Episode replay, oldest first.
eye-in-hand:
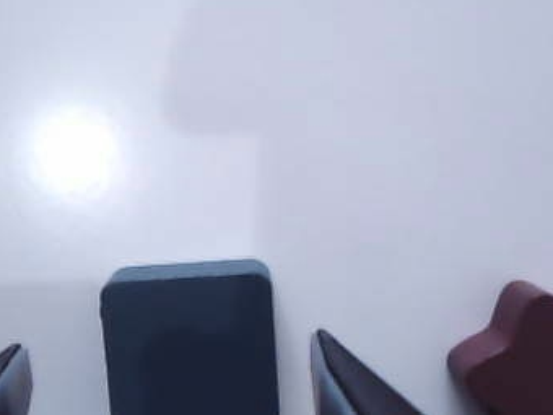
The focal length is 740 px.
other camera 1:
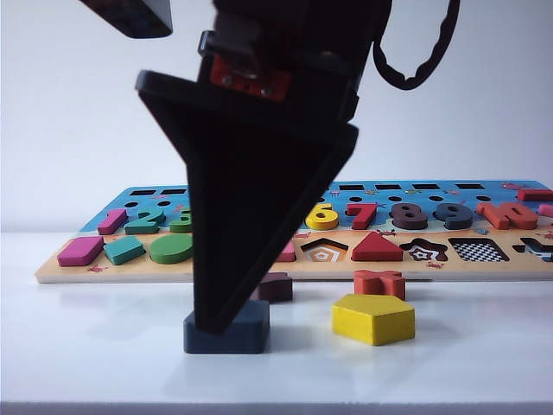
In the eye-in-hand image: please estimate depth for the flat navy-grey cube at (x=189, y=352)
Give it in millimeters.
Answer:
136 millimetres
